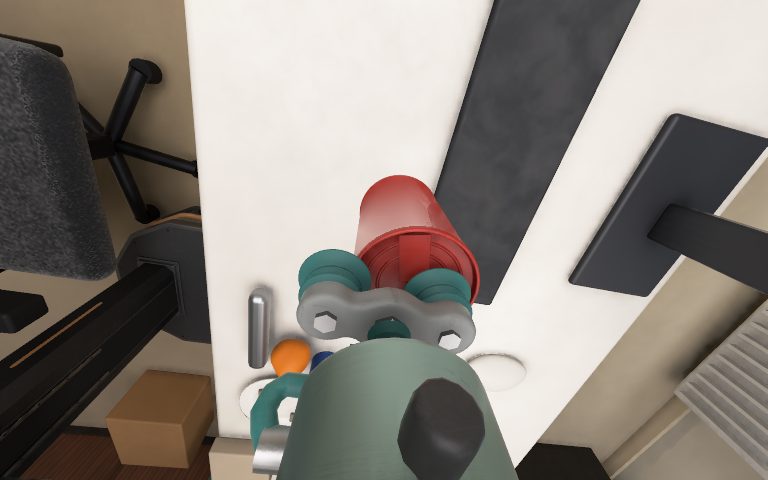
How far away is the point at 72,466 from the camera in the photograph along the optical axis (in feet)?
5.17

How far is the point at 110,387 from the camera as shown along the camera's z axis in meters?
1.61

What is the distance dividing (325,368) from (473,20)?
39.7 cm

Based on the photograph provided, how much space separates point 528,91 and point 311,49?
0.27 metres

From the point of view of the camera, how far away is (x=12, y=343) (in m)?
1.43

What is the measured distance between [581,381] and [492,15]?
726mm

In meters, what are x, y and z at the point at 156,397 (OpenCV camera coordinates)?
(-1.206, 0.835, 1.427)

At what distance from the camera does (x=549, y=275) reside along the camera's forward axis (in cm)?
47.7

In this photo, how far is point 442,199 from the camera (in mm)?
389

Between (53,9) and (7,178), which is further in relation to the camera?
(53,9)

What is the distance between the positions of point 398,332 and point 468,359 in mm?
545

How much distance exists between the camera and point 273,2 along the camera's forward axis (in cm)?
29.9

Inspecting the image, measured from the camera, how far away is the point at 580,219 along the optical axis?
430 mm

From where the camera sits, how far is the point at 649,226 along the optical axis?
423 millimetres

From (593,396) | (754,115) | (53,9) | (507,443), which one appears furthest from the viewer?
(593,396)

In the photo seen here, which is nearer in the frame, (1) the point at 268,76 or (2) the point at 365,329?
(2) the point at 365,329

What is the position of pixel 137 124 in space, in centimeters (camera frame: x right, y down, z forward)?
(-90.9, -42.6, 99.2)

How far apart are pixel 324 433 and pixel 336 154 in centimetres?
36.3

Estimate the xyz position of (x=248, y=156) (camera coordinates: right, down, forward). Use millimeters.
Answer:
(-186, -115, 370)

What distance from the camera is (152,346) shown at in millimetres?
1475

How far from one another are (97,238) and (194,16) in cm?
68.5

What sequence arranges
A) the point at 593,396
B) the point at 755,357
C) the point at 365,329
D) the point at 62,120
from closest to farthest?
the point at 365,329 → the point at 62,120 → the point at 755,357 → the point at 593,396

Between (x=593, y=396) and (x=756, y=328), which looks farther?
(x=593, y=396)
